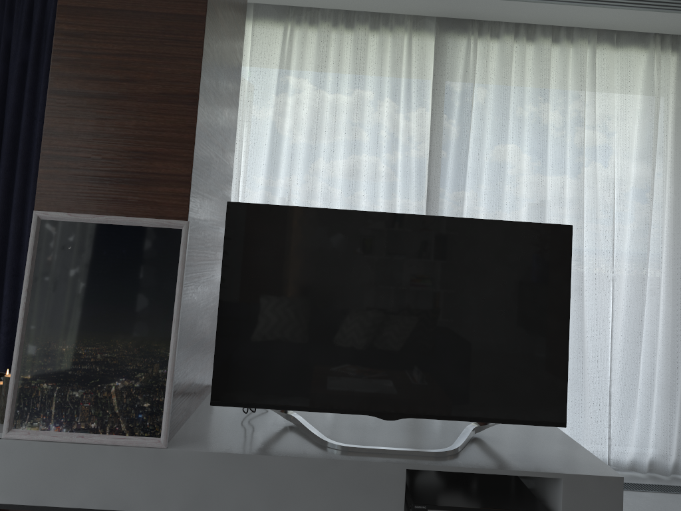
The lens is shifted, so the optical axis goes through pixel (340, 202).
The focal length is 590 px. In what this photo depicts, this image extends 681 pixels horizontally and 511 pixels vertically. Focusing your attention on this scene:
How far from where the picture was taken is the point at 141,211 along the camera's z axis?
1911mm

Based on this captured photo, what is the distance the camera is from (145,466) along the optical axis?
1.79 meters

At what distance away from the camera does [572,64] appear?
3545mm

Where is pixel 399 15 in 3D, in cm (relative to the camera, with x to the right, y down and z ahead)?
(35, -113, 353)

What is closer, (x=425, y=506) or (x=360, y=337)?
(x=425, y=506)

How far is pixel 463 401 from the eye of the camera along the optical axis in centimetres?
203

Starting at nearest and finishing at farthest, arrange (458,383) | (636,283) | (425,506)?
1. (425,506)
2. (458,383)
3. (636,283)

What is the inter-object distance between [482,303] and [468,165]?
1.56 meters

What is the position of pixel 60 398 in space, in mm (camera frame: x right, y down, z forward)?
(-868, 604, 1819)

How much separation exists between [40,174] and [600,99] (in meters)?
3.04

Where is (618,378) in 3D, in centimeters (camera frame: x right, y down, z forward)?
(160, 101, 338)

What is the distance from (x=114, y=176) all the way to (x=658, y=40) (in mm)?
3224

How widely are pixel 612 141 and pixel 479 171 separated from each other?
818 millimetres

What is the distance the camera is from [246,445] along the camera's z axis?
1881mm

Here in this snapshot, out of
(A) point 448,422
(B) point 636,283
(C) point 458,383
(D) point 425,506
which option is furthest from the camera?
(B) point 636,283

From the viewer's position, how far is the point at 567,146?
350 cm

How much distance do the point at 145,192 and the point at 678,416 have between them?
3.21 m

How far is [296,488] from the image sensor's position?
1795mm

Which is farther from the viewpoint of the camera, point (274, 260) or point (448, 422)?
point (448, 422)

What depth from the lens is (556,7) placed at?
321 cm

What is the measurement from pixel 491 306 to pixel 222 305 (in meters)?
0.94

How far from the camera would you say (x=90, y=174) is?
1.92 metres

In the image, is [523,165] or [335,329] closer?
[335,329]
